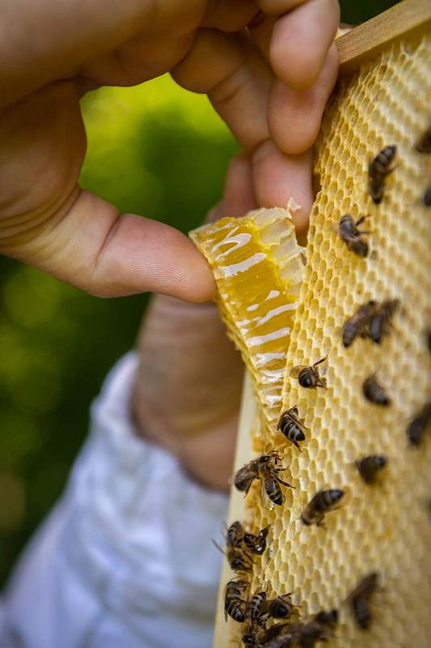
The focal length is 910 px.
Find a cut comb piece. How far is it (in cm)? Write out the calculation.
Pixel: (256, 292)
Edge pixels: (248, 214), (272, 426)
Size in pixels = sqrt((272 - 248)^2 + (426 - 214)^2) = 213 px
Actual size ≈ 5.9 cm
Distance from the camera = focal length * actual size / size in pixels = 910 * 5.9 / 213 = 25.2 cm
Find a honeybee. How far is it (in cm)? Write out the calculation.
Pixel: (264, 474)
Edge pixels: (236, 472), (291, 484)
Size in pixels = sqrt((291 - 236)^2 + (484 - 472)^2) = 56 px
Actual size ≈ 1.5 cm
Distance from the camera = focal length * actual size / size in pixels = 910 * 1.5 / 56 = 24.4 cm
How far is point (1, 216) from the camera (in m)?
0.246
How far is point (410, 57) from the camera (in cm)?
22.0
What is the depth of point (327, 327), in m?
0.233
